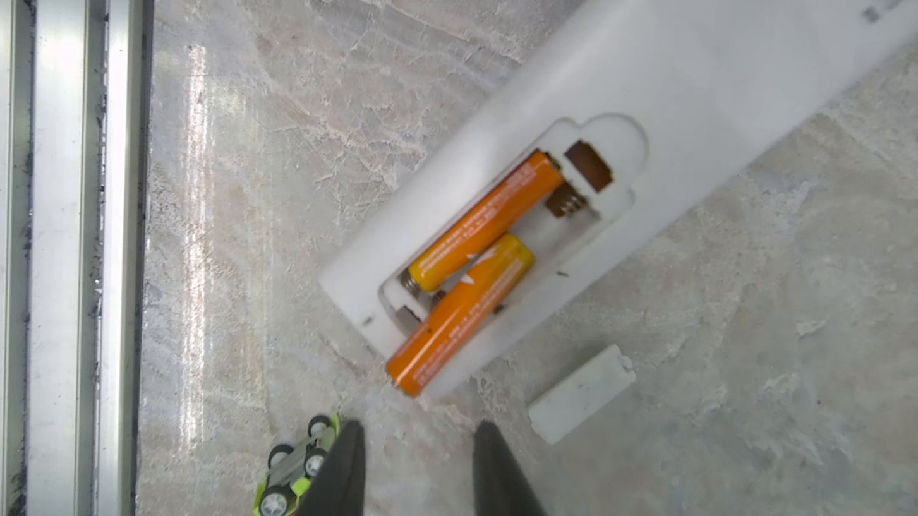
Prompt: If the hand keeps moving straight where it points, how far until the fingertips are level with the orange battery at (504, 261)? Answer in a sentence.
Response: To be level with the orange battery at (504, 261), the gripper must still advance 2.2 centimeters.

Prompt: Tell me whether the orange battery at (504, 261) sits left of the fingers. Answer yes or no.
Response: No.

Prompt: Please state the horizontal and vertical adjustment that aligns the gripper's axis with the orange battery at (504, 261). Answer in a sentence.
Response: Aligning the claw with the orange battery at (504, 261) in the gripper's frame takes 2.1 centimeters to the right and 3.0 centimeters up.

